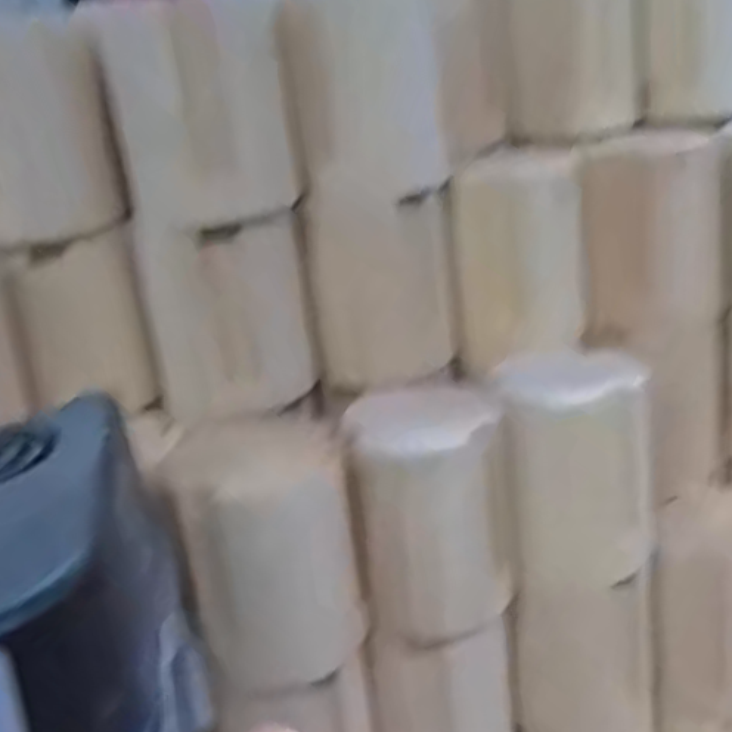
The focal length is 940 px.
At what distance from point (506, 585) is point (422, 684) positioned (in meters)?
0.064

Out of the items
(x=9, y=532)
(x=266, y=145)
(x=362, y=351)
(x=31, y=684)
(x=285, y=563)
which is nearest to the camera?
(x=31, y=684)

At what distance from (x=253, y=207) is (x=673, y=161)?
0.216 metres

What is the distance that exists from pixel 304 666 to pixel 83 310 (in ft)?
0.687

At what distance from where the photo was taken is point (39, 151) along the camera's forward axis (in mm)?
450

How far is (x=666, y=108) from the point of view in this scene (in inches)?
22.56

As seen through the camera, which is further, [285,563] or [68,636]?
[285,563]

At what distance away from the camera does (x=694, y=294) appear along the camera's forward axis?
1.664 ft

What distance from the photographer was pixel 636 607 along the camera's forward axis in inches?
18.77

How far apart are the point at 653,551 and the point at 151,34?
0.353 meters

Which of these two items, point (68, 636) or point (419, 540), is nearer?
point (68, 636)

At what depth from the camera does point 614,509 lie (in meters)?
0.457

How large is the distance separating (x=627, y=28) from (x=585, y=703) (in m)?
0.384

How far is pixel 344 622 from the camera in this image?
427 mm

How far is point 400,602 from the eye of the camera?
445 millimetres

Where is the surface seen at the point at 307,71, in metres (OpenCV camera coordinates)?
(-0.028, -0.142, 0.449)

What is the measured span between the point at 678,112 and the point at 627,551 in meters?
0.281

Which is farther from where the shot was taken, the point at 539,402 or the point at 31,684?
the point at 539,402

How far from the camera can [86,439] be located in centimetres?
31.6

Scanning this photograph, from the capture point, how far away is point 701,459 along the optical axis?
0.540 m

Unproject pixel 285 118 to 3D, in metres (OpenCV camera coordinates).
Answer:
(-0.039, -0.119, 0.452)

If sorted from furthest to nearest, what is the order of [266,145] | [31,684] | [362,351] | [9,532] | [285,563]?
[362,351] → [266,145] → [285,563] → [9,532] → [31,684]

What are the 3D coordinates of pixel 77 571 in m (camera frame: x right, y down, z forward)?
(-0.073, 0.052, 0.242)
